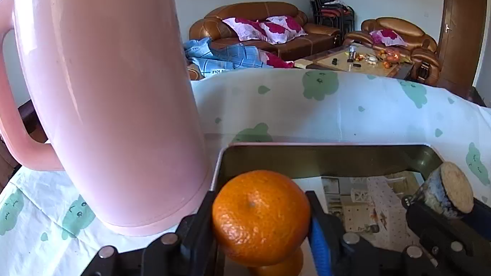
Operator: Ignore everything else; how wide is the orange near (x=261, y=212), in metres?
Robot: 0.04
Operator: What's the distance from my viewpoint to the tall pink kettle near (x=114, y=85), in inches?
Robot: 4
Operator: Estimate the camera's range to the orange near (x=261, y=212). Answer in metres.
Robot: 0.09
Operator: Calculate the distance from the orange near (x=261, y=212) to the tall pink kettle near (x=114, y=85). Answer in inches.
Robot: 4
